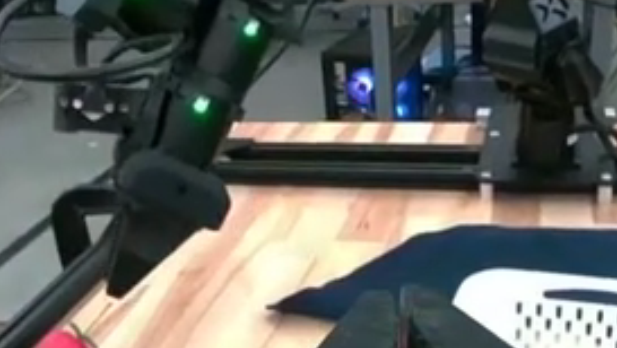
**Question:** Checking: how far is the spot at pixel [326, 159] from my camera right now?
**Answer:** 31.1 inches

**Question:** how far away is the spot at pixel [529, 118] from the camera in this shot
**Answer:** 26.7 inches

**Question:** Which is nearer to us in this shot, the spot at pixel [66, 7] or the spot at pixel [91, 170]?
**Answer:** the spot at pixel [66, 7]

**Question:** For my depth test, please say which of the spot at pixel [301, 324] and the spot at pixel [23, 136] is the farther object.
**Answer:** the spot at pixel [23, 136]

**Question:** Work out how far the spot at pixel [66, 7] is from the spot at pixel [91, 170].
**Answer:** 111.4 inches

